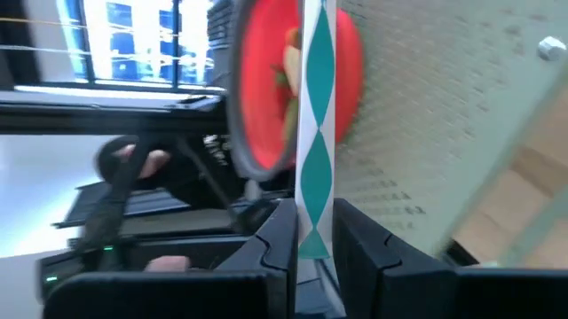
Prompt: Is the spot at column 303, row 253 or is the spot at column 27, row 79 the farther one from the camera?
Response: the spot at column 27, row 79

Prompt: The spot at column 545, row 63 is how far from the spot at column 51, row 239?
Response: 2988 mm

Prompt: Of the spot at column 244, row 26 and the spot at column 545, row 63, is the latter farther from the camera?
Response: no

